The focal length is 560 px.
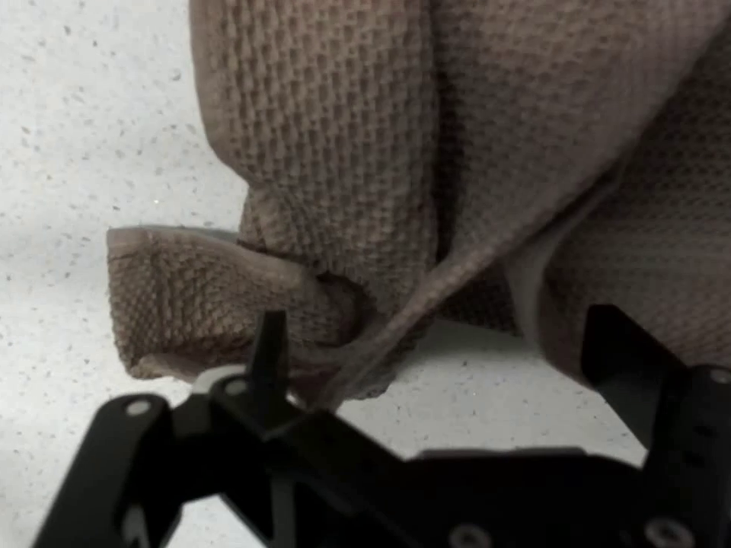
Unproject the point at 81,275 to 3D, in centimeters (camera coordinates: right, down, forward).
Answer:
(-11.4, 0.0, 21.7)

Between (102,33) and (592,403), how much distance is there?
0.25 metres

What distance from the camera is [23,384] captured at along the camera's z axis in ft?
0.79

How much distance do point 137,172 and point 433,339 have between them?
13.7cm

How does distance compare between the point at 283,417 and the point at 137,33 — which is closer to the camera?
the point at 283,417

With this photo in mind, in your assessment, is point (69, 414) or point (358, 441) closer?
point (358, 441)

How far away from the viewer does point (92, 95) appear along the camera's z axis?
185 mm

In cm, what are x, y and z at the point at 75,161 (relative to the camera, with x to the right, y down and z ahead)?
(-10.5, -4.1, 19.5)

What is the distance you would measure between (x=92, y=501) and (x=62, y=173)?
153mm

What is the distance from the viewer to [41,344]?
0.759 feet

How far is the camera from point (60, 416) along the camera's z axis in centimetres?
25.0

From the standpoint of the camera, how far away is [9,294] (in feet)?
0.72

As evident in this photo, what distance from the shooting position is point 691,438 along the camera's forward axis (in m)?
0.09

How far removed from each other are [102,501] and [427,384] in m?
0.18

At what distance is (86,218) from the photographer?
8.10 inches

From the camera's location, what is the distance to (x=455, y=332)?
9.46 inches

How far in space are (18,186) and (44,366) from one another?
0.275 ft

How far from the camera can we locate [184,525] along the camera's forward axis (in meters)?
0.29

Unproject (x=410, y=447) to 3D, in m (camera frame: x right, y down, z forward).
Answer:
(0.021, 0.084, 0.270)

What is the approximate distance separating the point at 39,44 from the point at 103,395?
149 mm

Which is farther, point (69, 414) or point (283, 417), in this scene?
point (69, 414)

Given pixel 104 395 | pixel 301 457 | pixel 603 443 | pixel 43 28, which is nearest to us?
pixel 301 457

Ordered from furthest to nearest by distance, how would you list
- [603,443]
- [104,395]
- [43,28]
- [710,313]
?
[603,443] → [104,395] → [710,313] → [43,28]
